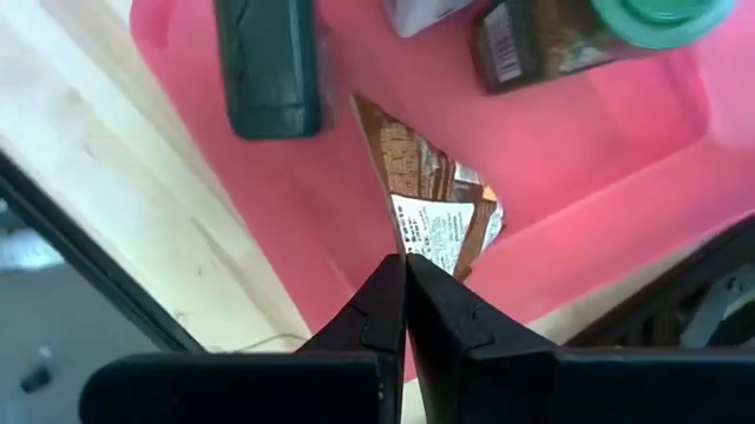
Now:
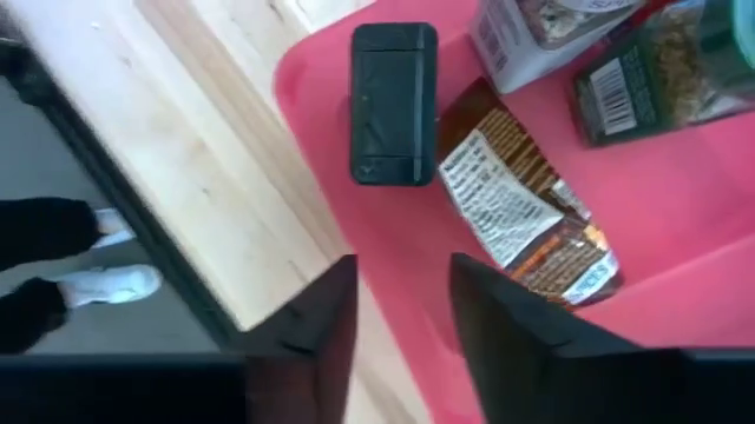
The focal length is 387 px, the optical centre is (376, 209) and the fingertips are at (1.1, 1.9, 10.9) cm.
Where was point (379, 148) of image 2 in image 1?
[259, 99]
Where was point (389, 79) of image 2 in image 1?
[260, 10]
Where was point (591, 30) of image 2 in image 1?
out of view
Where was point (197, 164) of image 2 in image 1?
[71, 117]
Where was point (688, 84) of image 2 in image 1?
[559, 33]
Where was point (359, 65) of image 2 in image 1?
[223, 5]
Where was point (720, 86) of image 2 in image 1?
[583, 36]
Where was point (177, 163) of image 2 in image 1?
[46, 116]
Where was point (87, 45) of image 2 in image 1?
out of view
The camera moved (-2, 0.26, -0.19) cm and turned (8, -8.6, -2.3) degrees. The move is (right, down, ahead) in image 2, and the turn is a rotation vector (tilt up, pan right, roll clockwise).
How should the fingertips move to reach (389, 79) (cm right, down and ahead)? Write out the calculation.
In image 1: (260, 10)
Lens distortion: small
With the camera's turn undone = (260, 10) rotated by (-8, 8.6, 2.3) degrees = (332, 76)
Disparity in x = 332 − 389 = -57 px
Pixels from centre = 332 − 376 = -44 px
Depth = (focal length × move right − pixels from centre × move ahead) / disparity = (387 × (-2) − (-44) × (-0.19)) / (-57) = (-774 − 8.36) / (-57) = -782.36 / (-57) = 13.7 cm
Right of the camera = (x − centre x) × depth / focal length = (389 − 376) × 13.7 / 387 = 0.5 cm
Down from the camera = (y − centre y) × depth / focal length = (79 − 209) × 13.7 / 387 = -4.6 cm
Offset = (right, down, depth) − fingertips = (0.5, -4.6, 13.7) − (1.1, 1.9, 10.9) = (-0.6, -6.5, 2.8) cm
Between the fingers? no
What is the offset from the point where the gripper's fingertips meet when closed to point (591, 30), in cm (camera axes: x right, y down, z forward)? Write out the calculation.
In image 1: out of view, so can't triangulate
Depth by eye ≈ 13.0 cm
Right of the camera = (x − centre x) × depth / focal length = (591 − 376) × 13.0 / 387 = 7.2 cm
Down from the camera = (y − centre y) × depth / focal length = (30 − 209) × 13.0 / 387 = -6.0 cm
Offset = (right, down, depth) − fingertips = (7.2, -6.0, 13.0) − (1.1, 1.9, 10.9) = (6.1, -7.9, 2.1) cm
Between the fingers? no
